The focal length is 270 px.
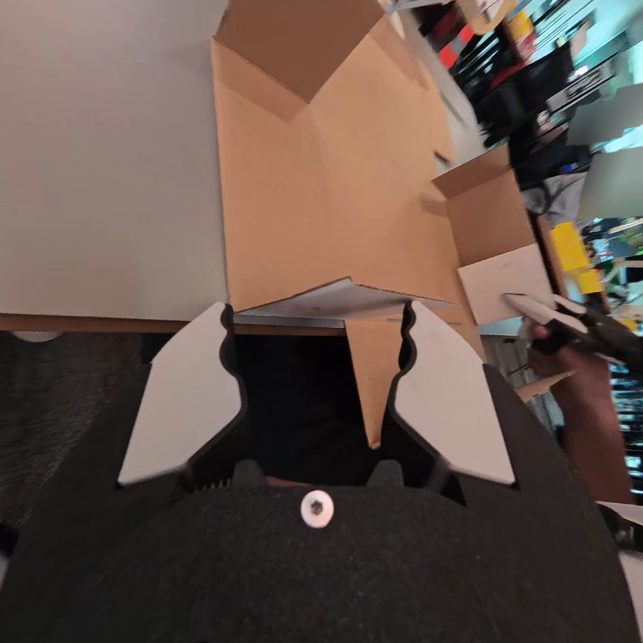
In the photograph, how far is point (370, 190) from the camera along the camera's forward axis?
1.043 feet

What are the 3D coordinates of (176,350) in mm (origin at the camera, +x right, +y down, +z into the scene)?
(-50, 10, 92)

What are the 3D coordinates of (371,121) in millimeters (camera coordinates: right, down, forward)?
(68, -270, 363)

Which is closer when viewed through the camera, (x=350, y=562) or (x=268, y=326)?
(x=350, y=562)

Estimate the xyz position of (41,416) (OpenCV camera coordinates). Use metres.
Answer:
(-0.624, 0.211, 0.601)

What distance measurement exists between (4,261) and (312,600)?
163mm

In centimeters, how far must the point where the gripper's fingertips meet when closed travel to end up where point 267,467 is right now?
19.5

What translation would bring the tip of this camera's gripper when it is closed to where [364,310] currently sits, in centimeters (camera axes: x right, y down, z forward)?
(3.0, 0.3, 3.8)

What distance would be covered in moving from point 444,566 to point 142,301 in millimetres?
157

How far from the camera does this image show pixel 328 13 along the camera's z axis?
204 millimetres

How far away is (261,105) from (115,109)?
0.394ft

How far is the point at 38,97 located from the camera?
0.441 ft

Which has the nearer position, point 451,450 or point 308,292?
point 451,450

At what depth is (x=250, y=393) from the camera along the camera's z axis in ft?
0.857

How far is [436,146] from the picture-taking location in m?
0.520

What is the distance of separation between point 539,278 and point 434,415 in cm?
41.8

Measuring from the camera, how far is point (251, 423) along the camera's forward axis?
26.4 cm

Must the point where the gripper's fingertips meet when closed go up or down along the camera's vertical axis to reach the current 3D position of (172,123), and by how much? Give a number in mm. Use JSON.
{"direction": "up", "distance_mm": 120}

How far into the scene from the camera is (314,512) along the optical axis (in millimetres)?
52

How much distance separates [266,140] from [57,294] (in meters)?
0.189

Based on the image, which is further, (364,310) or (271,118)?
(271,118)

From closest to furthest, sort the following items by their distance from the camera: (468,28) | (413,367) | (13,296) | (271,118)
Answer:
(413,367)
(13,296)
(271,118)
(468,28)

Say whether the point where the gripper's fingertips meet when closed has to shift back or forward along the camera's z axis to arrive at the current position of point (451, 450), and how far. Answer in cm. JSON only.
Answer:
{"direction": "back", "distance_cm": 8.1}

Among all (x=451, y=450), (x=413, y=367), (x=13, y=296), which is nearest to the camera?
(x=451, y=450)

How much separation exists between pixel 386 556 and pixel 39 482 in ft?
2.812

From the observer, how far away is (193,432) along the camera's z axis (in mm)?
66

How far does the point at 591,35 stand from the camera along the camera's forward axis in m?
4.111
